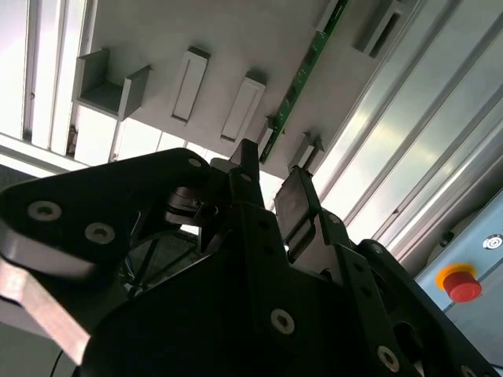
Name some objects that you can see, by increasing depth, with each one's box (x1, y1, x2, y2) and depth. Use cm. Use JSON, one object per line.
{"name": "green circuit board strip", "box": [259, 0, 348, 163], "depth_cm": 21.7}
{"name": "red emergency stop button", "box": [443, 271, 482, 303], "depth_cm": 28.3}

